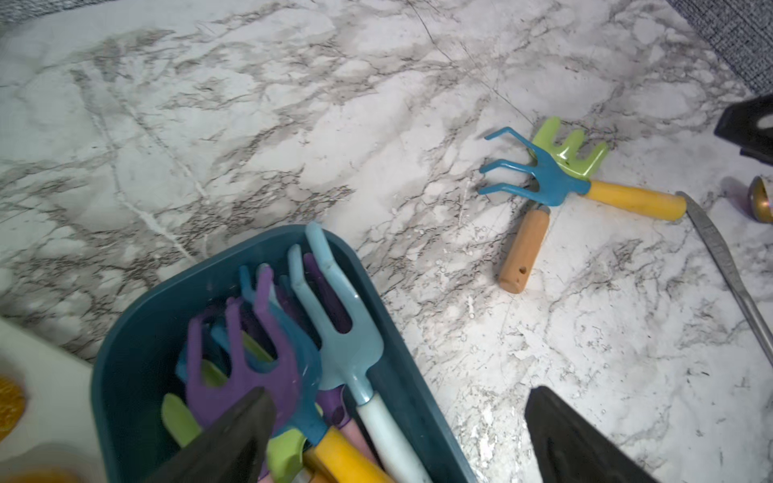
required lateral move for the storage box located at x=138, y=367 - Left.
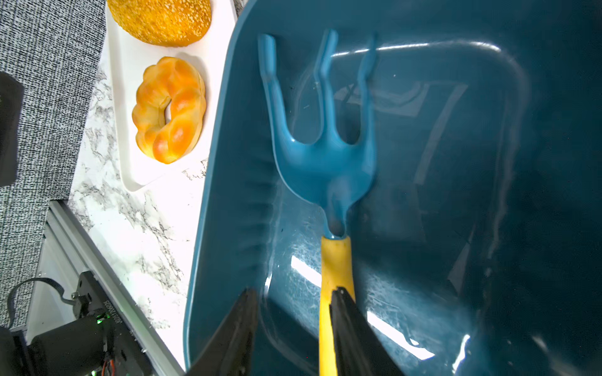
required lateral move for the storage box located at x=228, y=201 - Left.
